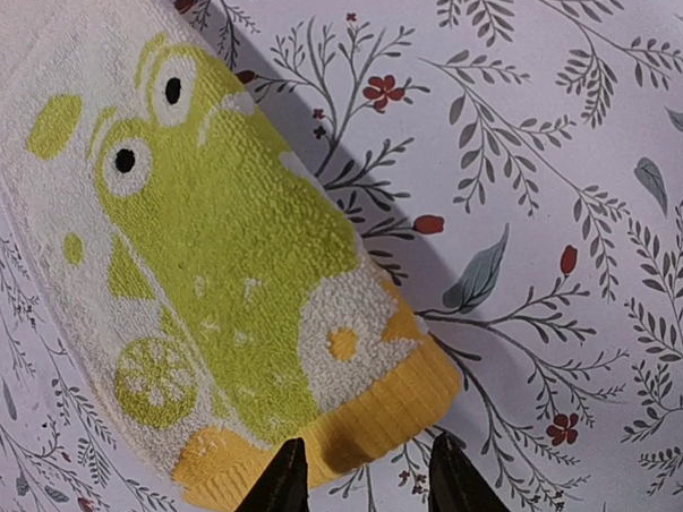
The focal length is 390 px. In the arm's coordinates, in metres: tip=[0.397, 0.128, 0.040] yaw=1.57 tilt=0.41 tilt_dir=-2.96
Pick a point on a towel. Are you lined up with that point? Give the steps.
Towel: pixel (227, 313)
Going straight down, the gripper lands at: (369, 442)
Gap right in the image ≈ -0.043 m
Gap up in the image ≈ 0.036 m
Image right, in the arm's axes = (cos(yaw), sin(yaw)) = (cos(1.57), sin(1.57)) = (0.001, 1.000)
Image up, in the arm's axes = (-sin(yaw), cos(yaw)) = (-1.000, 0.001)
Move = gap right × image right + gap up × image up = -0.043 × (0.001, 1.000) + 0.036 × (-1.000, 0.001) = (-0.036, -0.043) m
Target = tip + move = (0.397, 0.128) + (-0.036, -0.043) = (0.361, 0.085) m
Length of the move = √((-0.036)² + (-0.043)²) = 0.056 m
Lined up (within 0.02 m)? 0.056 ≥ 0.02, so no
